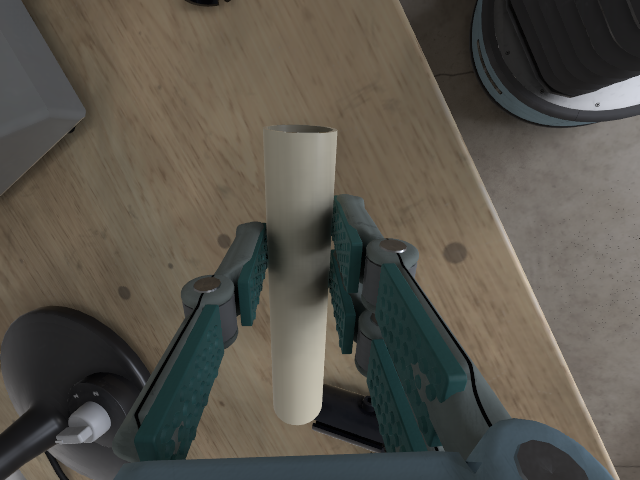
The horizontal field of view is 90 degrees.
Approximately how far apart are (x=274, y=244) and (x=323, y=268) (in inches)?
0.92

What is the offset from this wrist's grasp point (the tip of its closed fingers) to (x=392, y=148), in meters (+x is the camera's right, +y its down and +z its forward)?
(0.053, -0.065, 0.068)

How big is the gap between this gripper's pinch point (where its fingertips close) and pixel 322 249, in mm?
11

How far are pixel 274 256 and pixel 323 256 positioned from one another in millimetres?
20

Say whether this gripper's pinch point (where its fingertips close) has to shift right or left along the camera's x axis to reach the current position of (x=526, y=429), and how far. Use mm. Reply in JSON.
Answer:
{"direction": "right", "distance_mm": 36}

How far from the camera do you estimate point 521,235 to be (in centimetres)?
100.7

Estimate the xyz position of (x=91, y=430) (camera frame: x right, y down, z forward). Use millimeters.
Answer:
(-193, 161, 271)

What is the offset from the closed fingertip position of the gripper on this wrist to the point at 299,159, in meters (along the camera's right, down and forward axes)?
(0.001, -0.036, -0.018)

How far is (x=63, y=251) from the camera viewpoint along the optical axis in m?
0.301

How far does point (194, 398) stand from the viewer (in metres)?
0.070

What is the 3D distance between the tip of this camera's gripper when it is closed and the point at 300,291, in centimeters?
1.5

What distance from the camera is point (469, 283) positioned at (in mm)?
206

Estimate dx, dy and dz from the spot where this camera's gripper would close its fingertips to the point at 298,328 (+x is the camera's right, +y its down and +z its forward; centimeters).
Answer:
(-0.1, 3.2, 1.4)

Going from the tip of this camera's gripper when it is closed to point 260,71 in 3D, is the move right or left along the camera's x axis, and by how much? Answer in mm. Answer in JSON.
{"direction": "left", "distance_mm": 30}

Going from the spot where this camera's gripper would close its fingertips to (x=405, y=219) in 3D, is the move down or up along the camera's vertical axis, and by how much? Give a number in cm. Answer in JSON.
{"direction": "up", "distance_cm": 2.1}

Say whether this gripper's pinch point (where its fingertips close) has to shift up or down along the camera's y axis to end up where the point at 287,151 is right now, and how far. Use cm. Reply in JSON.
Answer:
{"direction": "up", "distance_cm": 3.9}

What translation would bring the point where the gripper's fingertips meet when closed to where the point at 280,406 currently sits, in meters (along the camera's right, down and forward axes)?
(-0.013, 0.080, 0.041)

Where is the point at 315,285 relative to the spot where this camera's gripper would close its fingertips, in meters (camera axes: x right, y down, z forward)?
(0.006, 0.011, 0.007)

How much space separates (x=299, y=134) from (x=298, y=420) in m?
0.146

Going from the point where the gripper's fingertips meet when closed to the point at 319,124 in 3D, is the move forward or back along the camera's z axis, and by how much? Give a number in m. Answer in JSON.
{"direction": "forward", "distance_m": 0.076}
